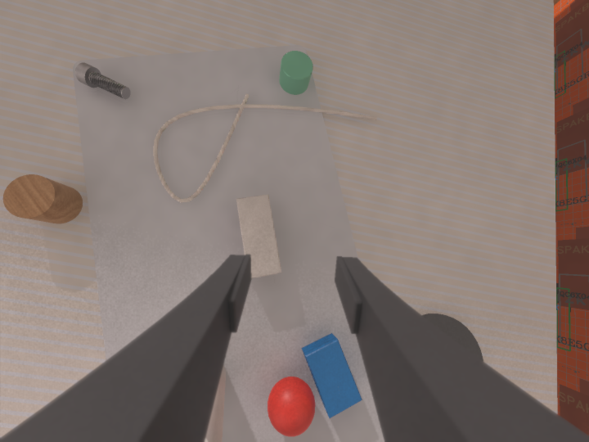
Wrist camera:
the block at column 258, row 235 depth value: 21.4 centimetres
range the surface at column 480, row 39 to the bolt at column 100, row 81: 45.7 centimetres
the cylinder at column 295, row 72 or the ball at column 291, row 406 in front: the ball
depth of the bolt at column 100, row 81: 22.7 centimetres
